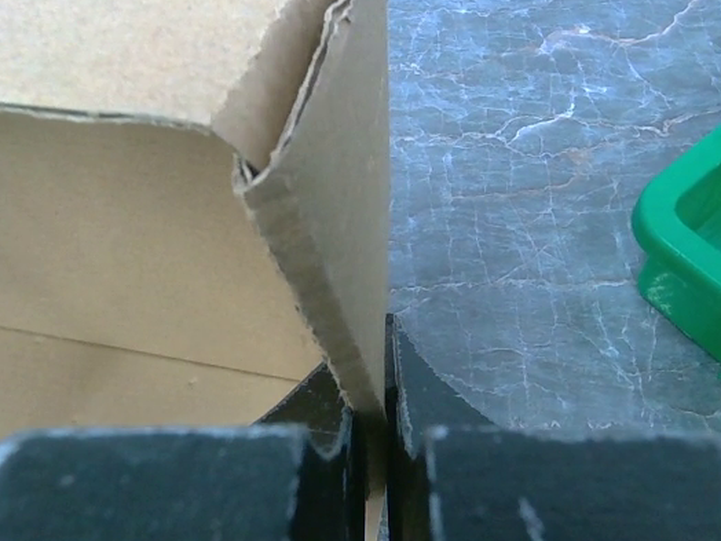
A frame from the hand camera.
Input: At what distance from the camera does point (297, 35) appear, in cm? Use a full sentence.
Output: In this image, the depth of point (297, 35) is roughly 6.5 cm.
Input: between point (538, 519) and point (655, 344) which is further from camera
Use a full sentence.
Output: In terms of distance to the camera, between point (538, 519) and point (655, 344) the larger belongs to point (655, 344).
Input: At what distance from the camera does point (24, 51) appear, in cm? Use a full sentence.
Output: From the viewpoint of this photo, point (24, 51) is 6.4 cm away.
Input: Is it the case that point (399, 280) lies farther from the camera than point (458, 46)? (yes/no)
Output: no
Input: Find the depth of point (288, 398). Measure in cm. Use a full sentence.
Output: From where the picture was taken, point (288, 398) is about 9.2 cm away.
